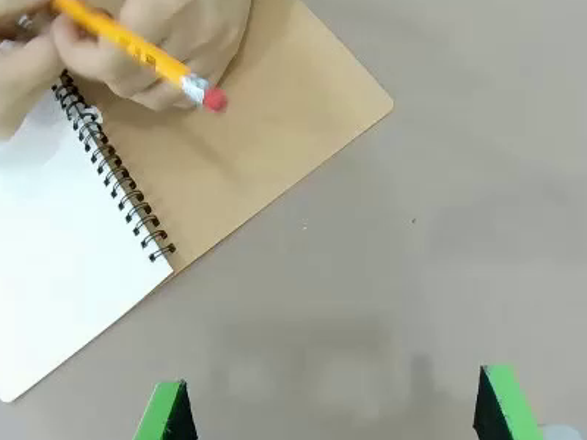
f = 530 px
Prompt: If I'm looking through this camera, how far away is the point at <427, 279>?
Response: 24.1 centimetres or so.

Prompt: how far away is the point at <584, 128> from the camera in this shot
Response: Depth: 23.6 centimetres.

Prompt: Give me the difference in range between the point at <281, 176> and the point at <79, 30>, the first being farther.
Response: My estimate is 4.9 centimetres.

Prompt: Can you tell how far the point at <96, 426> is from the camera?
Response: Roughly 26.2 centimetres.

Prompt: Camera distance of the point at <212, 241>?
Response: Depth: 26.5 centimetres.

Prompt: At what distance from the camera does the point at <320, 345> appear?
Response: Approximately 24.7 centimetres.

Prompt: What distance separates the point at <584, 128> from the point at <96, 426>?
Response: approx 30.0 centimetres

